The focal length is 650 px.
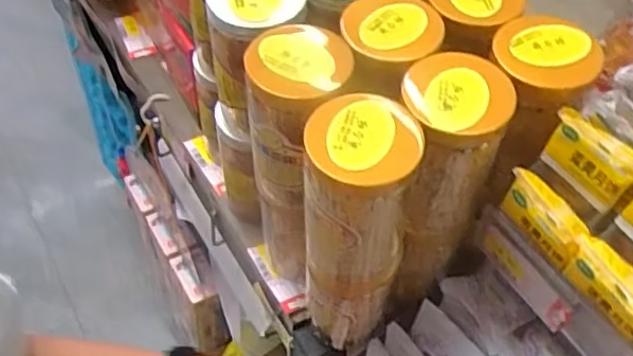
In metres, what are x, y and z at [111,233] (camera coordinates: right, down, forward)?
(-0.587, 0.159, 1.851)

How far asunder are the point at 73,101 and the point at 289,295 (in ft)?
5.21

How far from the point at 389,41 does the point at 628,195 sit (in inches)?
8.32

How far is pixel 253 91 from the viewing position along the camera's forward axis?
0.49 m

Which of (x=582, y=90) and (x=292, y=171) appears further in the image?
(x=292, y=171)

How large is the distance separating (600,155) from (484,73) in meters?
0.10

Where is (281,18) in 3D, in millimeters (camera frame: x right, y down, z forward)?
(-29, -131, 531)

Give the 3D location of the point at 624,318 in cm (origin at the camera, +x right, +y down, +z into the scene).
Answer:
(20.9, 9.5, 43.9)

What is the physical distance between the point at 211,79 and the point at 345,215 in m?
0.28

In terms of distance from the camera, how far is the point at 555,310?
0.51m

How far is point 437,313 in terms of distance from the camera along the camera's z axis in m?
0.63

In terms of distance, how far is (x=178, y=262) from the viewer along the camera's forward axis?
1.07m

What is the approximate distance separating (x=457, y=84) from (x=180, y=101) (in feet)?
1.52

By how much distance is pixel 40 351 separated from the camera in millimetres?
464

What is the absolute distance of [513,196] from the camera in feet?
1.61

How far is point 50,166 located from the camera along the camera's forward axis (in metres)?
2.01

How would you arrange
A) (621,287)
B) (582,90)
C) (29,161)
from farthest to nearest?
1. (29,161)
2. (582,90)
3. (621,287)

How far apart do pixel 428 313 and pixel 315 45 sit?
289 millimetres

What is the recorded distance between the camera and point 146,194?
45.48 inches

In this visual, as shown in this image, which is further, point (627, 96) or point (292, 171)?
point (292, 171)

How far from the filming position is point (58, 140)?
2030 mm

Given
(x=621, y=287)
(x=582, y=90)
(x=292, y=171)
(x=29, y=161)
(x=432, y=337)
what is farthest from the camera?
(x=29, y=161)
